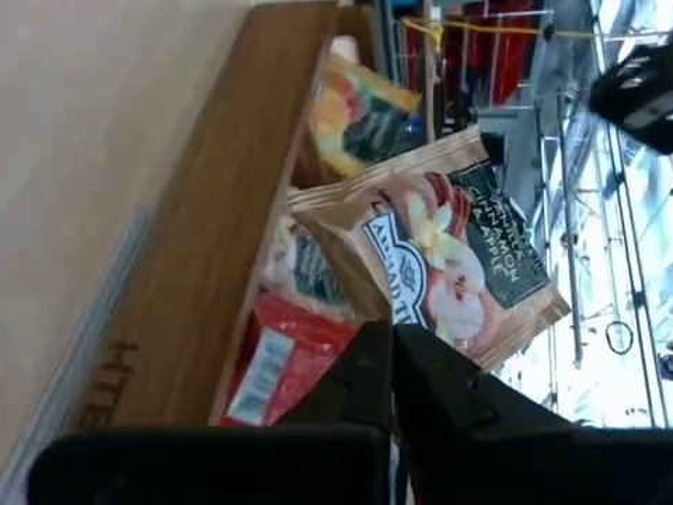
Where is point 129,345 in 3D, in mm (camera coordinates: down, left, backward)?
(32, 70, -154)

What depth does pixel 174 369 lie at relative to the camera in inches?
5.78

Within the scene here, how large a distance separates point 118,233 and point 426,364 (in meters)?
0.129

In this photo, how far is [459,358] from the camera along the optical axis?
0.265ft

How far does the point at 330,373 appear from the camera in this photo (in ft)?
0.245

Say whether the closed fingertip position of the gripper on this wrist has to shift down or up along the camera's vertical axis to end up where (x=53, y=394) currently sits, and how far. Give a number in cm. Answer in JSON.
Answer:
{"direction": "down", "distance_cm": 2.5}

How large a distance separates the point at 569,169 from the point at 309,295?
520.6cm

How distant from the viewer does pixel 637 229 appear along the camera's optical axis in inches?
153.16

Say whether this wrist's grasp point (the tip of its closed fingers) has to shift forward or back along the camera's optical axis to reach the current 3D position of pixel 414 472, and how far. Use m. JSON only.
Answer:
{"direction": "back", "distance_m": 0.025}

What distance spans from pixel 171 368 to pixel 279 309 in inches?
1.62

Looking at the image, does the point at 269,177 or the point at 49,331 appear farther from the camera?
the point at 269,177

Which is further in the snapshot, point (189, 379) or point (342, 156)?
point (342, 156)

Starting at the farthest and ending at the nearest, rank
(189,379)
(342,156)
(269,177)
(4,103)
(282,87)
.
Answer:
(342,156) → (282,87) → (269,177) → (189,379) → (4,103)

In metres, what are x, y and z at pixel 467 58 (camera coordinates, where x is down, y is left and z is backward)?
(-1.821, -1.230, -4.232)

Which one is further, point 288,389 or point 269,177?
point 269,177

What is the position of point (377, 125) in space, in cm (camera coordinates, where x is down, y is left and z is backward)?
(-6.8, -2.2, -24.2)

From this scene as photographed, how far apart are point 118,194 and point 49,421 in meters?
0.077

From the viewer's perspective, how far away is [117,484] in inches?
1.43

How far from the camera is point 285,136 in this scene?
7.48 inches

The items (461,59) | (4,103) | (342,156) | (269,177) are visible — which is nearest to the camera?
(4,103)

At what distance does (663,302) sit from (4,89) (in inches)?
174.23

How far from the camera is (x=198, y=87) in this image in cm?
20.5

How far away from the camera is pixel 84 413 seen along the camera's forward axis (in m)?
0.146

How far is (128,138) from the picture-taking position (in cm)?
16.5

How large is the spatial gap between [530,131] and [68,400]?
5.504 metres

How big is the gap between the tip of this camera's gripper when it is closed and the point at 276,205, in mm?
85

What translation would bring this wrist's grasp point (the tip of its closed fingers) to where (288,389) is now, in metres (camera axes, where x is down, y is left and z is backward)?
(0.028, 0.030, -0.048)
